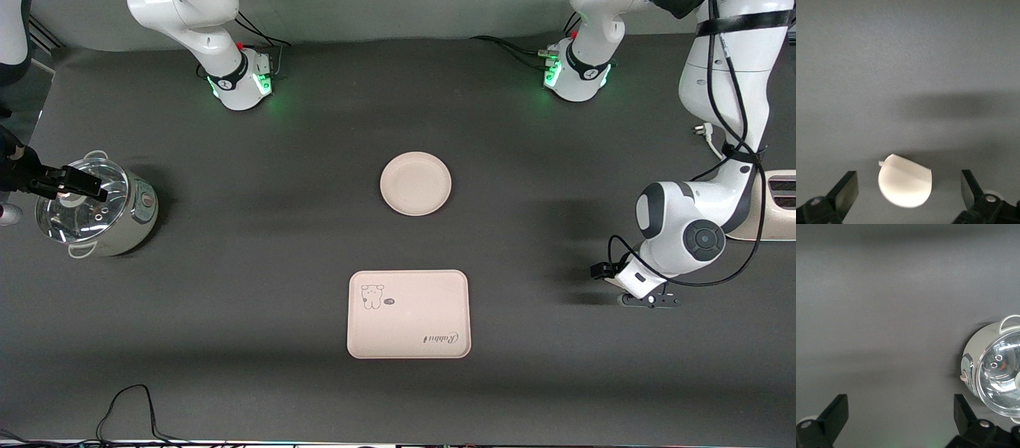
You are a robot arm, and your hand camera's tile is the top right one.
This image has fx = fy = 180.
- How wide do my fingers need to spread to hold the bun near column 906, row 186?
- 6.3 cm
